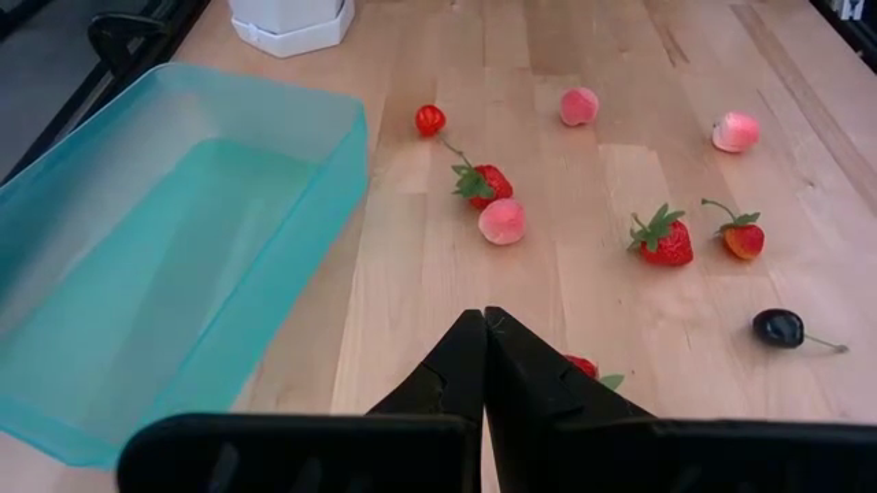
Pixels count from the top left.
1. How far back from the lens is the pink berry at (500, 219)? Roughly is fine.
Roughly 31 cm.
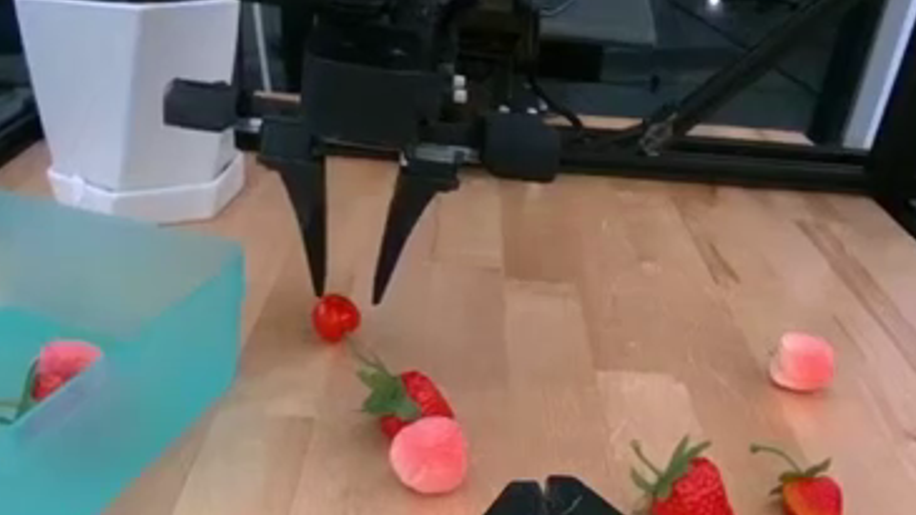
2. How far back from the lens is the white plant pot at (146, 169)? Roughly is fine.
Roughly 53 cm.
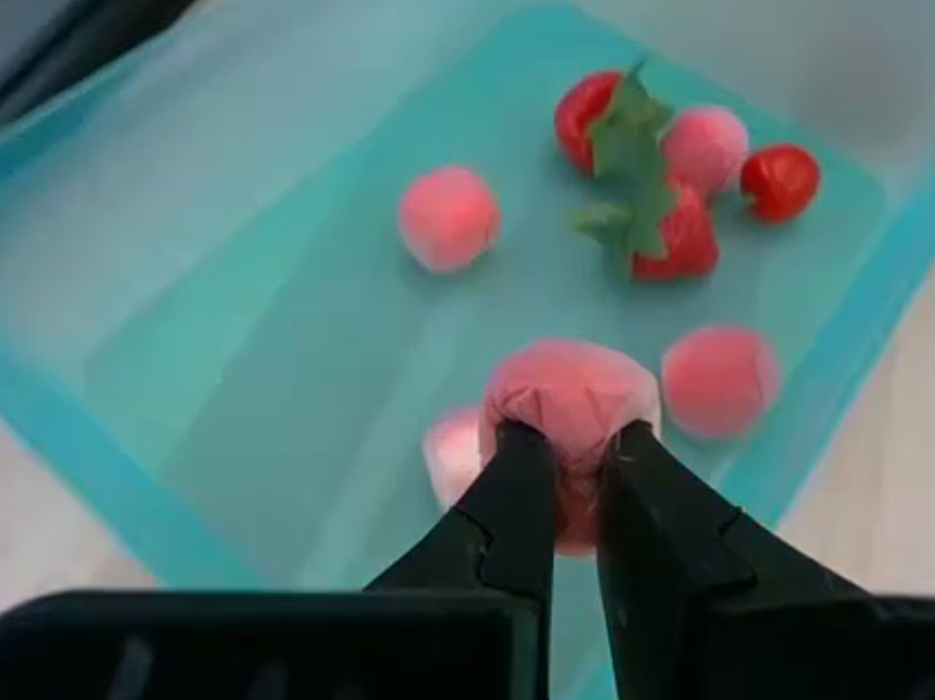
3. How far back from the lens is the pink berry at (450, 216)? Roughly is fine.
Roughly 22 cm.
